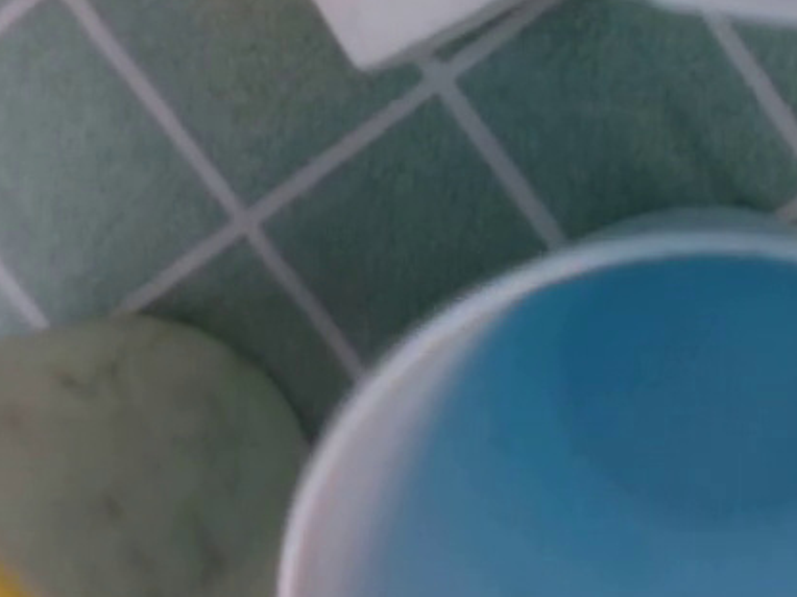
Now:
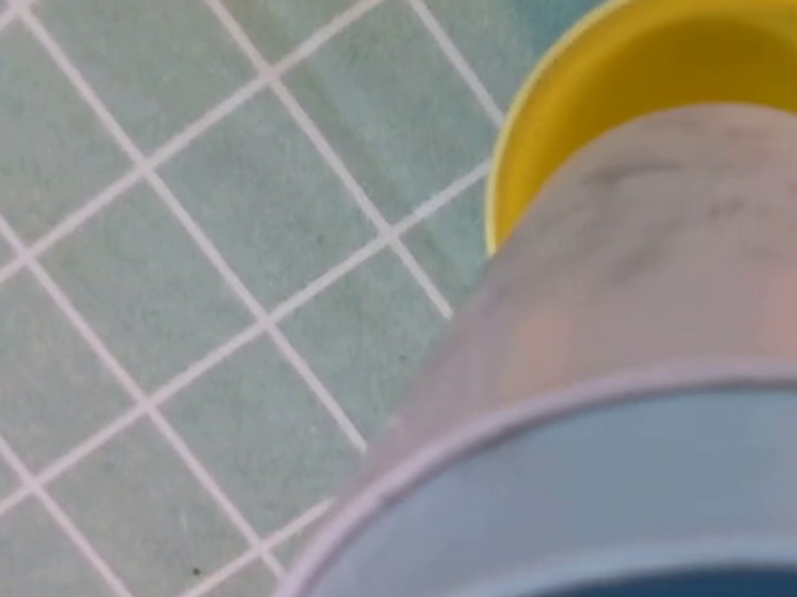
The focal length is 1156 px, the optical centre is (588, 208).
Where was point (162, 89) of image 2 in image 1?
out of view
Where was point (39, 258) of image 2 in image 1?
out of view
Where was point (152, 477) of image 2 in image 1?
out of view
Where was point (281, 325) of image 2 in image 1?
out of view
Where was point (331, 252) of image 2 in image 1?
out of view
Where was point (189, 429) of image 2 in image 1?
out of view
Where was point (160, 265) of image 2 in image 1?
out of view
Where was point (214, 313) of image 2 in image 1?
out of view
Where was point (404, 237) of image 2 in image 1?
out of view
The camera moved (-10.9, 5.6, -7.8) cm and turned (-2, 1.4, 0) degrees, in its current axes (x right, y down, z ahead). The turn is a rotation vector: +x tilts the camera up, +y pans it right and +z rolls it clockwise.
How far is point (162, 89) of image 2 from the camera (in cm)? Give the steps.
Same point in image 1: out of view, so can't triangulate
Depth ≈ 27.1 cm
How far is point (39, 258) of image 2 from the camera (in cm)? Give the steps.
Same point in image 1: out of view, so can't triangulate
Depth ≈ 28.2 cm
